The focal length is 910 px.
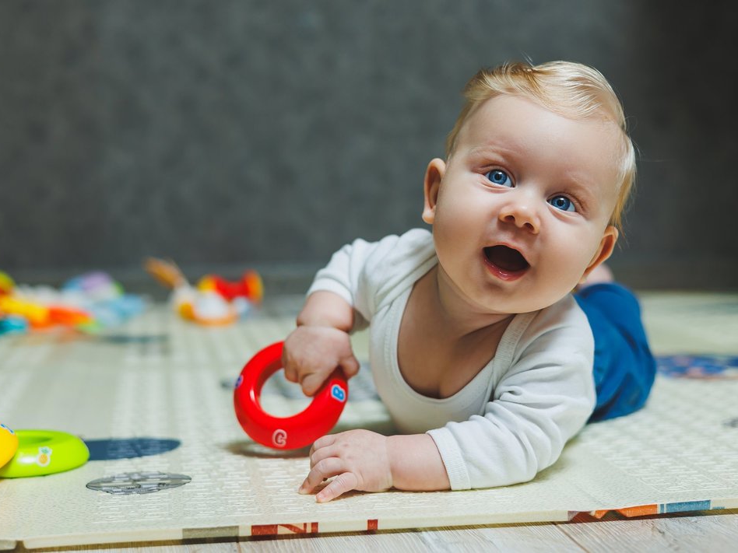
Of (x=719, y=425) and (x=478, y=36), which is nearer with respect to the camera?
(x=719, y=425)

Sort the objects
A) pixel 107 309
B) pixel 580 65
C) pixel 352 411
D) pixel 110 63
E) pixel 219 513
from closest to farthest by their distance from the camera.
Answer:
pixel 219 513 → pixel 580 65 → pixel 352 411 → pixel 107 309 → pixel 110 63

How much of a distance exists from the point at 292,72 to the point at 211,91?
20cm

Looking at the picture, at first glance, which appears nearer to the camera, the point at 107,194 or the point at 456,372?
the point at 456,372

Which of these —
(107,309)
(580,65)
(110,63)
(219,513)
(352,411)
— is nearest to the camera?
(219,513)

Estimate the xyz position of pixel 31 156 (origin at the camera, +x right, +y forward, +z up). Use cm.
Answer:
(-80, 214, 28)

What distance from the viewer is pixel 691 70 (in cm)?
238

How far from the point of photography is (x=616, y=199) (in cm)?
77

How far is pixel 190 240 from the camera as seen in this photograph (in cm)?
222

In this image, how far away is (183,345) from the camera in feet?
4.87

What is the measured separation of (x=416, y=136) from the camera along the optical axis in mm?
2273

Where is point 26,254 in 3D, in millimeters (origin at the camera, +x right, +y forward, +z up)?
(-818, 2164, 52)

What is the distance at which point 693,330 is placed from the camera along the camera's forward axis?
158 cm

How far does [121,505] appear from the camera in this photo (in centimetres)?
68

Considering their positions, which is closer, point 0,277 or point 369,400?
point 369,400

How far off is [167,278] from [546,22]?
115cm

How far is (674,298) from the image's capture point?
2.07 metres

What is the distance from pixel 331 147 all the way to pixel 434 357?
1485 millimetres

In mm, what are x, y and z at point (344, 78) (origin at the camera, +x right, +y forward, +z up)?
(-61, 2240, 489)

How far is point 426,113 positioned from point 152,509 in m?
1.73

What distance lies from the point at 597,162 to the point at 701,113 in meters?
1.84

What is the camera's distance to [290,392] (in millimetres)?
1123

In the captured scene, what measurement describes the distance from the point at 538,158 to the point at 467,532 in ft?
0.96
